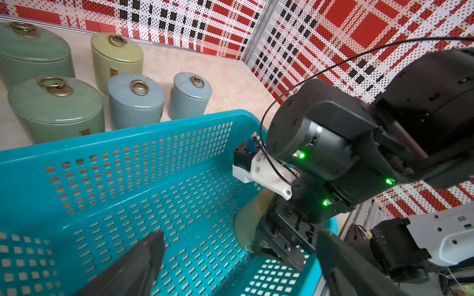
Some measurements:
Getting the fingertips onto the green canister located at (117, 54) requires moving 215 mm to the left, 90 mm up and 269 mm forward.
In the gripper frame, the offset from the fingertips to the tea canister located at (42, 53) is 268 mm to the left, 91 mm up and 192 mm forward.
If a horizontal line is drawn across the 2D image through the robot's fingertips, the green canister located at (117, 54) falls above it.
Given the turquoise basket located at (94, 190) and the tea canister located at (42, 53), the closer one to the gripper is the turquoise basket.
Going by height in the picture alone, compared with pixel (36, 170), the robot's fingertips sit lower.
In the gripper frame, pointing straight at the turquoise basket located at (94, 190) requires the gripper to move down.
